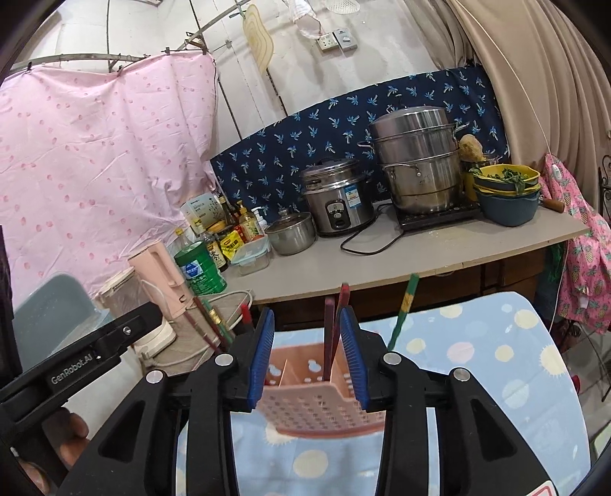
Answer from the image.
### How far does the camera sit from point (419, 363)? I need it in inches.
12.8 inches

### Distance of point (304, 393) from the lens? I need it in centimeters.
21.8 centimeters

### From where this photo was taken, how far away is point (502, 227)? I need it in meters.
0.504 meters

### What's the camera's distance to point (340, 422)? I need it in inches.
9.6 inches

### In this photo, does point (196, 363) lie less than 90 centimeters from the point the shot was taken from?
yes

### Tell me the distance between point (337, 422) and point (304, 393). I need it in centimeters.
8.6 centimeters

